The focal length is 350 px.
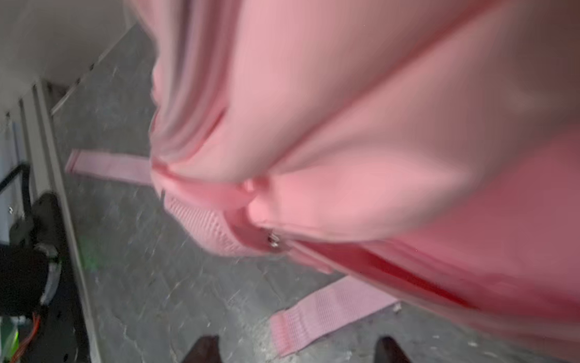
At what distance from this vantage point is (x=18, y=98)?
0.538m

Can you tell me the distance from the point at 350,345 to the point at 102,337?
22.9 centimetres

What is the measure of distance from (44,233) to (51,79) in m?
0.269

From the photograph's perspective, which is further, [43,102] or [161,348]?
[43,102]

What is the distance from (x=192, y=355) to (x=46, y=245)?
1.234ft

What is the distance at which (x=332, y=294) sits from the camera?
0.243m

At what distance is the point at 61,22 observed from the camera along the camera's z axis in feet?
1.630

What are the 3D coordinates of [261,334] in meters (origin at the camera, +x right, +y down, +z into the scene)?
(-0.020, 0.101, 0.259)

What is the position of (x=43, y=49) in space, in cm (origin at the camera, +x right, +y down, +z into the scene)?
(-36.0, -18.3, 50.9)

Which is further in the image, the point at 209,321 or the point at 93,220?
the point at 93,220

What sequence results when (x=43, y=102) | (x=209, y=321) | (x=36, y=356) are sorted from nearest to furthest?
(x=209, y=321) → (x=36, y=356) → (x=43, y=102)

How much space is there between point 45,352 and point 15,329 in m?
0.053

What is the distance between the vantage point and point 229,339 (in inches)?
10.60

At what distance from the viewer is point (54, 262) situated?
1.185 feet

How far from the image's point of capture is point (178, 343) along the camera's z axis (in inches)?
11.36

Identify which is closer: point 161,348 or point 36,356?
point 161,348

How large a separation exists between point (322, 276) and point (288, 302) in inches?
1.18

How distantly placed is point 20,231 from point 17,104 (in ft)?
0.766

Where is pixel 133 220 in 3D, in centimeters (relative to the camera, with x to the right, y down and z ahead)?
(-15.3, 3.4, 35.2)

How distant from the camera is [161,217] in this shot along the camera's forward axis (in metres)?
0.336

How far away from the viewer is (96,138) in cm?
42.5

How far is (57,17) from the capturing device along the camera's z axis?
49.0cm

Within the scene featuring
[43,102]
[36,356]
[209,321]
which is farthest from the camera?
[43,102]
